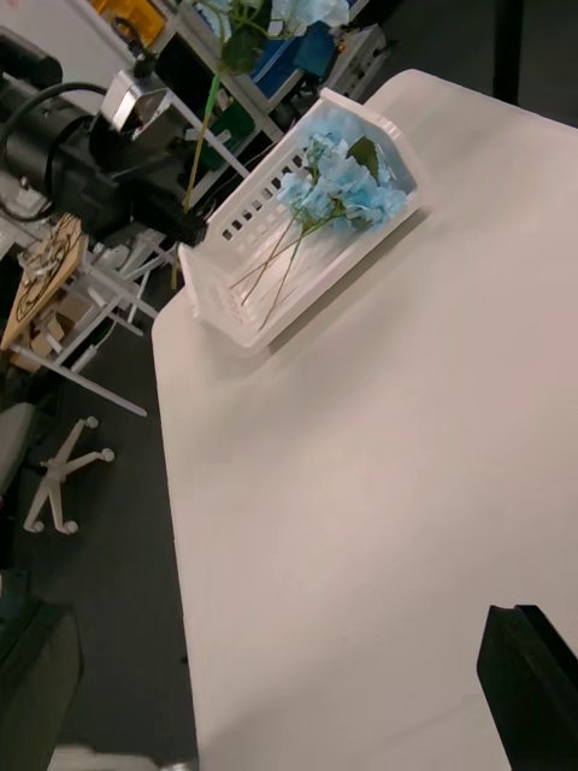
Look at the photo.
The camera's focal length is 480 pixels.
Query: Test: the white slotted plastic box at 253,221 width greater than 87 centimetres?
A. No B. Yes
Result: A
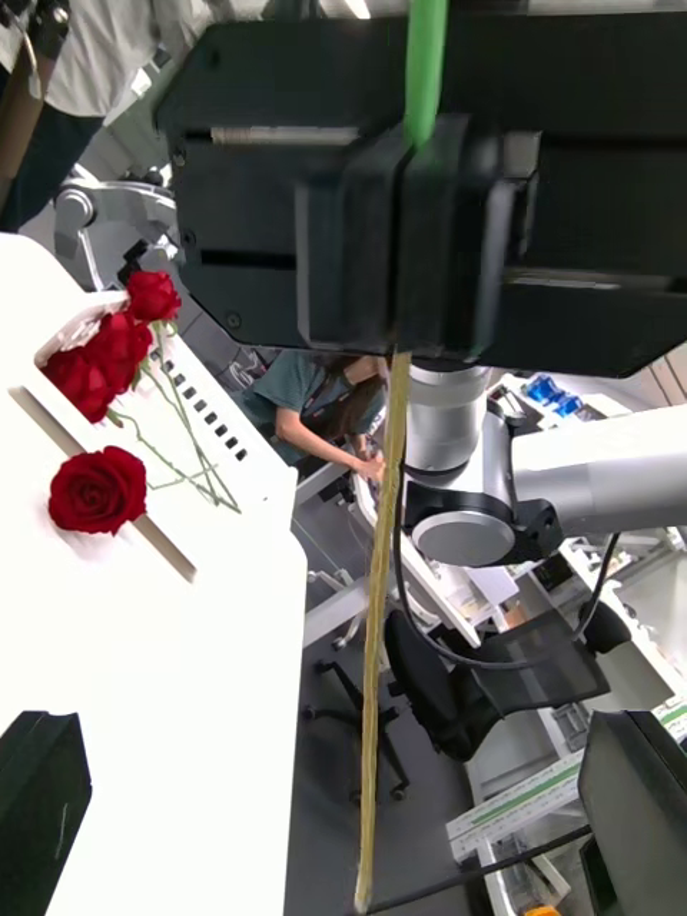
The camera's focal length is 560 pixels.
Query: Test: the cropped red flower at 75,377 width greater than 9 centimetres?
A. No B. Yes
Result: A
